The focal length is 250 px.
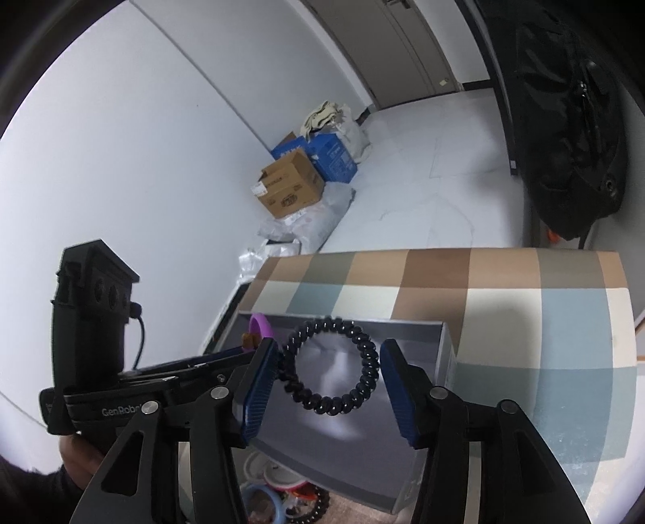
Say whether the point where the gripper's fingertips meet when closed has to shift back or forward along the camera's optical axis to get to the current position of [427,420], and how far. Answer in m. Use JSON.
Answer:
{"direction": "back", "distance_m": 0.066}

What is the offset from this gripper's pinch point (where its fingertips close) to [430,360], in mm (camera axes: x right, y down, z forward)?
(66, 17, 21)

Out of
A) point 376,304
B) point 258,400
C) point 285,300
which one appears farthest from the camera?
point 285,300

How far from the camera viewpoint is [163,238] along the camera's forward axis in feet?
2.714

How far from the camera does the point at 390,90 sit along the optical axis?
1.744 meters

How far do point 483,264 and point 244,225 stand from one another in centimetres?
111.1

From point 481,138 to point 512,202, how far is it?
0.556 metres

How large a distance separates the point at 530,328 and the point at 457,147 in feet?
4.026

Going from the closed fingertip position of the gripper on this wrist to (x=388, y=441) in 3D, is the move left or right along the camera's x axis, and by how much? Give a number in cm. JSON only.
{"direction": "right", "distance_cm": 3.8}

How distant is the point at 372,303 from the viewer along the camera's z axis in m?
0.226

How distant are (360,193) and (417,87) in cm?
148.4

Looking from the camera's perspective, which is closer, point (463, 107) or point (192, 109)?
point (192, 109)

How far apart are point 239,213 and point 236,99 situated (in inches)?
25.53

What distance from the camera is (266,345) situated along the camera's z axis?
106 mm

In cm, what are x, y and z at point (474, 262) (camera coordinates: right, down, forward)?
(12.4, -1.5, 18.7)

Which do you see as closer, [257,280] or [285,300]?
[285,300]

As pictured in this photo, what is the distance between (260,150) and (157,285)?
2.759 ft

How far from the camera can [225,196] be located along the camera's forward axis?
3.384 ft

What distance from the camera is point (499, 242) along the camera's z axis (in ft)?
2.045

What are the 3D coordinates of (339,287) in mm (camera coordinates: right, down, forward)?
(10, 8, 259)

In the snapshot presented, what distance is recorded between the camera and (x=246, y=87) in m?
1.016

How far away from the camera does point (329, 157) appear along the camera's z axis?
1.153 m

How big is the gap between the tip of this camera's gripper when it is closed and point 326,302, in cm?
12.9

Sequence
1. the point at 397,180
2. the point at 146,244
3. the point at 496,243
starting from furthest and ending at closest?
1. the point at 397,180
2. the point at 146,244
3. the point at 496,243

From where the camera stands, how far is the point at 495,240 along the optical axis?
0.635m

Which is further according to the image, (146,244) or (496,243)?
(146,244)

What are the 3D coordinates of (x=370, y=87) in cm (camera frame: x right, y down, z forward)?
(37.9, -180.2, 178.9)
